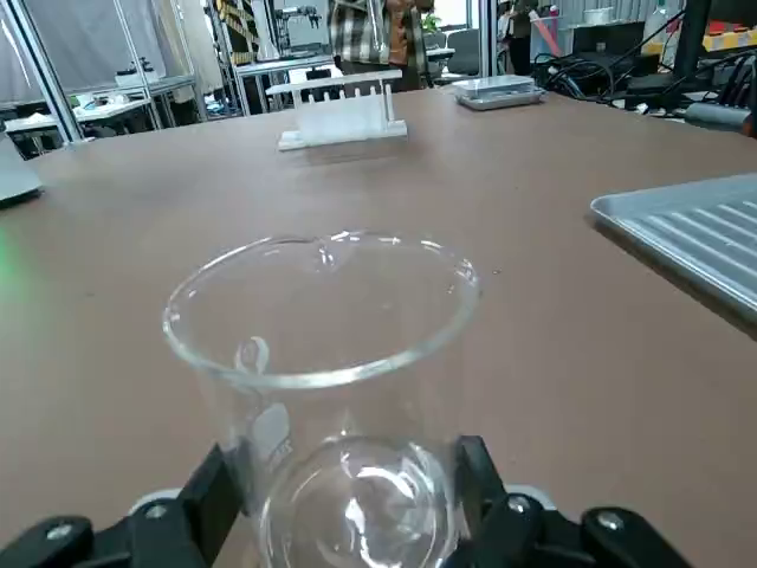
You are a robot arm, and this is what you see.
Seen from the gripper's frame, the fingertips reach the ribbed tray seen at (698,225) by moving 0.244m to the right, 0.078m up and 0.193m forward.
